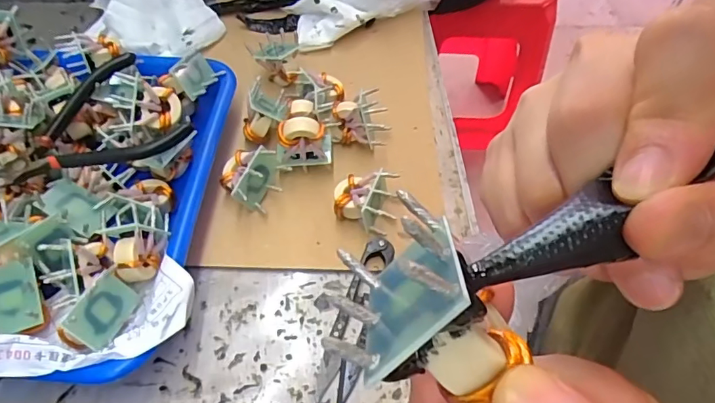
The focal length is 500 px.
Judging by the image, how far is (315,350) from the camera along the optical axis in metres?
0.29

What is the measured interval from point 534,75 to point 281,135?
85.6 cm

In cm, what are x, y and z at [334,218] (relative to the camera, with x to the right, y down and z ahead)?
(-1.5, 1.1, 33.7)

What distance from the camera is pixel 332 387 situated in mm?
277

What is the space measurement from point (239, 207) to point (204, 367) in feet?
0.35

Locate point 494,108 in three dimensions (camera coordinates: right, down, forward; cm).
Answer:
(39.5, -26.7, 142.8)

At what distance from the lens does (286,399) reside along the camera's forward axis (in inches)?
10.68

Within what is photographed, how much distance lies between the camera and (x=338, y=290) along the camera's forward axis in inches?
12.35

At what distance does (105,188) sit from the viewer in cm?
32.1

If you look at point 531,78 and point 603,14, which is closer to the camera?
point 531,78

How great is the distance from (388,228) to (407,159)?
0.212 ft

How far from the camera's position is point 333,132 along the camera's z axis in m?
0.37

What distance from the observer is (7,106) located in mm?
319

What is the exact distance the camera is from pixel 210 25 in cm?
43.7

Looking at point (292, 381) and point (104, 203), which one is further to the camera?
point (104, 203)

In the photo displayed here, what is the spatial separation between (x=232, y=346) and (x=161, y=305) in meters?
0.05

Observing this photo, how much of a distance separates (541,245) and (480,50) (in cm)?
133.2

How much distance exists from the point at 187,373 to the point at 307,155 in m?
0.16

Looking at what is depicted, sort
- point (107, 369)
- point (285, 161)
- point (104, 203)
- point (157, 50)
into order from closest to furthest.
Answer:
point (107, 369) < point (104, 203) < point (285, 161) < point (157, 50)

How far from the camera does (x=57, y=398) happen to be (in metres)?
0.27

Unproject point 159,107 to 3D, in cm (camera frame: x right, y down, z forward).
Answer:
(-13.0, -6.2, 32.2)

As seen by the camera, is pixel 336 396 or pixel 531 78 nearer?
pixel 336 396

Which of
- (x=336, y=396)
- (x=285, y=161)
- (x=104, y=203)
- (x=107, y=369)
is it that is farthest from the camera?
(x=285, y=161)
